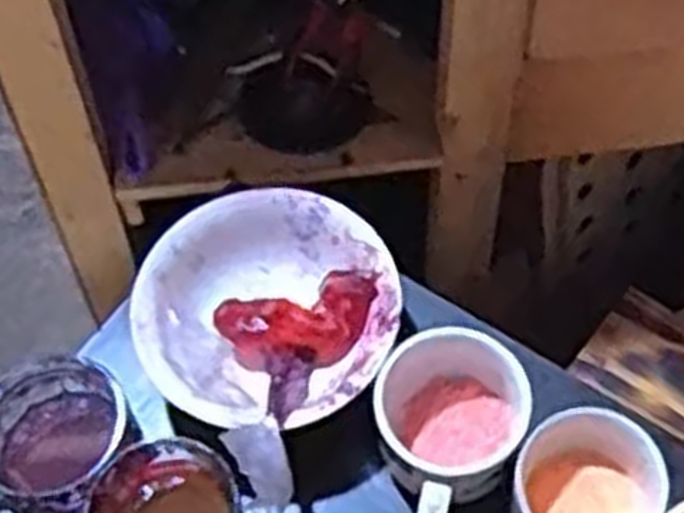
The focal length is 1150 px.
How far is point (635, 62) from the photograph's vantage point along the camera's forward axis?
777mm

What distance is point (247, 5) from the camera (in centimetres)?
81.6

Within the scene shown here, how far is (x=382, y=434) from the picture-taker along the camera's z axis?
64.9 cm

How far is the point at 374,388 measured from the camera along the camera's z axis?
25.83 inches

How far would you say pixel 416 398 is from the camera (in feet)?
2.306

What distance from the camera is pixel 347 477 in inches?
27.04

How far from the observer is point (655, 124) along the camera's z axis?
0.870 metres

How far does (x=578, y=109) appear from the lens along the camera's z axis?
2.711 feet
